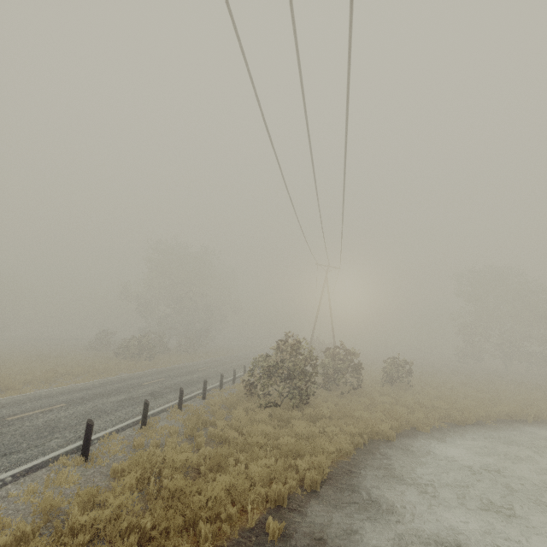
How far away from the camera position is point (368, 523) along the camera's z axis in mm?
6078

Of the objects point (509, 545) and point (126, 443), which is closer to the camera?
point (509, 545)

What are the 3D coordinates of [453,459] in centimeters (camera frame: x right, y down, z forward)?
(641, 662, 974)

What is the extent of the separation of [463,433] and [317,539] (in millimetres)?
10575

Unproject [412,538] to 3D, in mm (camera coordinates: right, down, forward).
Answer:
(2908, 5557, 5727)

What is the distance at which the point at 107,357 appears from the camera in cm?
2784

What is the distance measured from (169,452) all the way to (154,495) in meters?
0.95

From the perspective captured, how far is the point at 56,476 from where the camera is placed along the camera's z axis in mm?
6613

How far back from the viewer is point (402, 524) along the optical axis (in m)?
6.14

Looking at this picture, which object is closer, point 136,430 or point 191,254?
point 136,430

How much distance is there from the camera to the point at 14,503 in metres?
5.66

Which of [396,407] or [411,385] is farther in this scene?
[411,385]

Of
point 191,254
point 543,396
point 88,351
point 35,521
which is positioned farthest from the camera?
point 191,254

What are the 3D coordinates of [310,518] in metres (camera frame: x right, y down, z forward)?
(0.83, 5.44, 6.08)

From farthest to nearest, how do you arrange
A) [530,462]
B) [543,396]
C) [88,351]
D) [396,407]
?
[88,351]
[543,396]
[396,407]
[530,462]

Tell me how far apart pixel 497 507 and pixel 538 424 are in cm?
1125

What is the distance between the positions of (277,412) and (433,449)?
6182 mm

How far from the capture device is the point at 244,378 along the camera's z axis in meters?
20.3

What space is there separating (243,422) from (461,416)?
1103 cm

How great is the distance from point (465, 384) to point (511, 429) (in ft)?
36.2

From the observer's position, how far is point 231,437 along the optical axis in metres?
9.15
